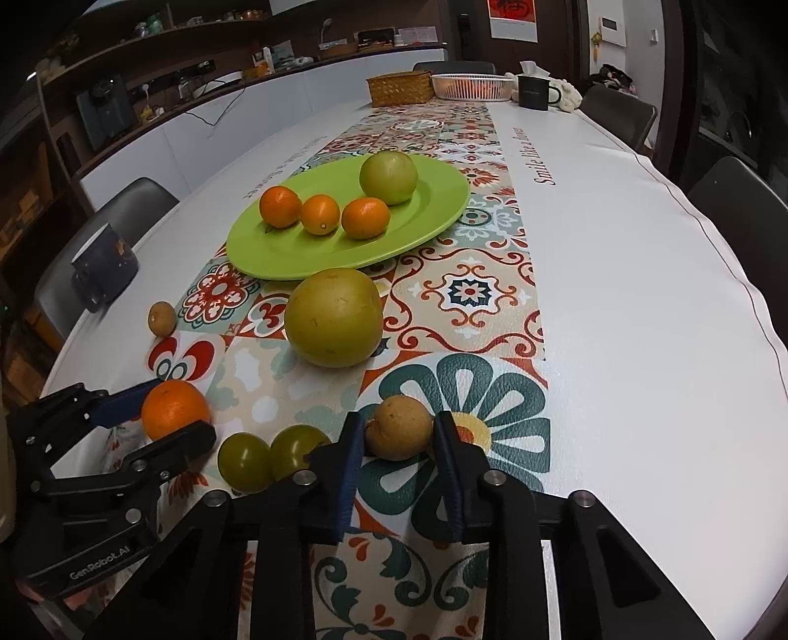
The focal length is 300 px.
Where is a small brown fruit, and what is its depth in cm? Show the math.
Location: (399, 427)
Edges: (395, 461), (403, 394)
Apparent size = √((403 - 395)² + (461 - 394)²) = 67 px
Actual size ≈ 2.7 cm
Depth = focal length × actual size / apparent size = 300 × 2.7 / 67 = 12.1 cm
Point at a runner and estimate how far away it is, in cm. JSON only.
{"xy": [472, 291], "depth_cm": 18.0}
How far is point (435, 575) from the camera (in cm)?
9.2
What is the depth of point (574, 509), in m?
0.062
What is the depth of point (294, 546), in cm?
5.3
